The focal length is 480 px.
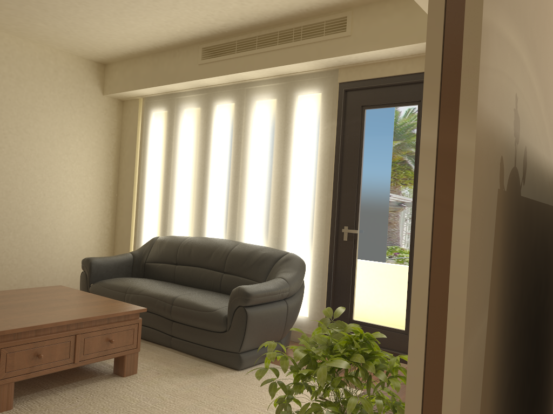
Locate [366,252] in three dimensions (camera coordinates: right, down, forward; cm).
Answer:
(80, 41, 425)

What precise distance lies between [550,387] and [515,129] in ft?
4.42

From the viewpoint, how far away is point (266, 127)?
490cm

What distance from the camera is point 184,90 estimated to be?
560cm

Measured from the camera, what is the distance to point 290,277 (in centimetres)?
413

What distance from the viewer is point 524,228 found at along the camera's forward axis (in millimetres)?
1382

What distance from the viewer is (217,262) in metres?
4.65

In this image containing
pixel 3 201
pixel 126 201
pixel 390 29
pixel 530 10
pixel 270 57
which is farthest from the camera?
pixel 126 201

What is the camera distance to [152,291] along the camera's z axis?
433 centimetres

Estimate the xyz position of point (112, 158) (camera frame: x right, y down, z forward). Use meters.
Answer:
(-2.17, -0.64, 6.33)

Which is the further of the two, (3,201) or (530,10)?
(3,201)

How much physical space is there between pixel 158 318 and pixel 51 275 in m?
2.25

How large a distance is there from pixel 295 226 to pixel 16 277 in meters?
3.27

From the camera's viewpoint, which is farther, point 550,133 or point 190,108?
point 190,108

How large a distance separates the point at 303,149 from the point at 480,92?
12.1 ft

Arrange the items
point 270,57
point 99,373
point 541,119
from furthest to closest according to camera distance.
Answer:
point 270,57, point 99,373, point 541,119

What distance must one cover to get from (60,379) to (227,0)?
10.5 ft

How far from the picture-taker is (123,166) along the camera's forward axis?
635cm

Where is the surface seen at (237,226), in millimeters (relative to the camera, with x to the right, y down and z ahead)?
(-409, 203, 5077)

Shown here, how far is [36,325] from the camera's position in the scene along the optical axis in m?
2.85

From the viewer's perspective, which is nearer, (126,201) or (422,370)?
(422,370)

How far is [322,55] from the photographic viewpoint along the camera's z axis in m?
4.20

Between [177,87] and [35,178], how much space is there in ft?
6.41
